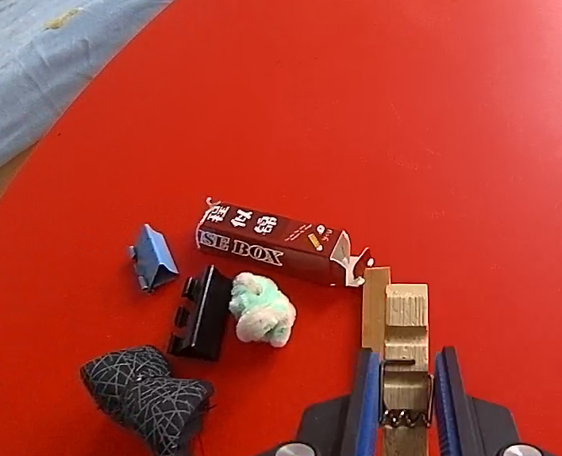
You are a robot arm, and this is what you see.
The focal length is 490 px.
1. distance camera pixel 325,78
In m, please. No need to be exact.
around 0.31 meters
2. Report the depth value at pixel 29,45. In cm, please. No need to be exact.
around 63 centimeters
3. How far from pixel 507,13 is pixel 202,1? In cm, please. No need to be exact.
around 28 centimeters
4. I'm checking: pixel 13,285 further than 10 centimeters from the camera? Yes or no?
yes
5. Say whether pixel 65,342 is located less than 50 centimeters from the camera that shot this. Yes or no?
yes
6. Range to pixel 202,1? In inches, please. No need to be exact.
around 17 inches
